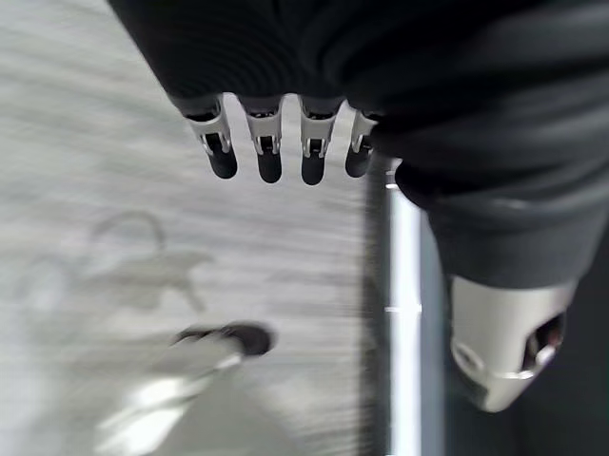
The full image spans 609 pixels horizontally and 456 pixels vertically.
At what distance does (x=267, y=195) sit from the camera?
0.69 meters

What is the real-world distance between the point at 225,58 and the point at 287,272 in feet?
2.04

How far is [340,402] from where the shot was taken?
686 mm

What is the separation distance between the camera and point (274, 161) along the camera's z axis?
20.1 cm

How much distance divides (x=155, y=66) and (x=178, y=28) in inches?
0.66

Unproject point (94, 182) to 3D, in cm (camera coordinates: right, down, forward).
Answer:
(-40.5, -11.3, 55.9)

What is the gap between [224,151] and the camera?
0.16 m

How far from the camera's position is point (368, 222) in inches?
31.29

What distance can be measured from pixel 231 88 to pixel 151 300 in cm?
57.8

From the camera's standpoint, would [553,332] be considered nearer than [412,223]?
Yes

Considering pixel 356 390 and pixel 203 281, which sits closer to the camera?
pixel 203 281

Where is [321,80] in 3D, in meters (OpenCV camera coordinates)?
(0.002, -0.041, 0.075)

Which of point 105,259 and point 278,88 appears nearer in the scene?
point 278,88

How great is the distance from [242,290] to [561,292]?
0.62m

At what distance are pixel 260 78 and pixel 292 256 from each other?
0.62 meters

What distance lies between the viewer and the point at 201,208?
0.63 meters

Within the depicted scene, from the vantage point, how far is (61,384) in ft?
1.61

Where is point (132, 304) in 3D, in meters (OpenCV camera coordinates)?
(-0.330, 0.113, 0.552)

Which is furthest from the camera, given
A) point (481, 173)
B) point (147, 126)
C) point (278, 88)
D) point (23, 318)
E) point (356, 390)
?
point (356, 390)

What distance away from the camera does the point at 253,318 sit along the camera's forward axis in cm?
63.5

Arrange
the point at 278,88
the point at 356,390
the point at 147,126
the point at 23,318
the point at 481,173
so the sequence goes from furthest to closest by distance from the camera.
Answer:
1. the point at 356,390
2. the point at 147,126
3. the point at 23,318
4. the point at 278,88
5. the point at 481,173

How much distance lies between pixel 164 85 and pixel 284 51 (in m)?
0.04

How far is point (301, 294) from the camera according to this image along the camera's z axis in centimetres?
68.5
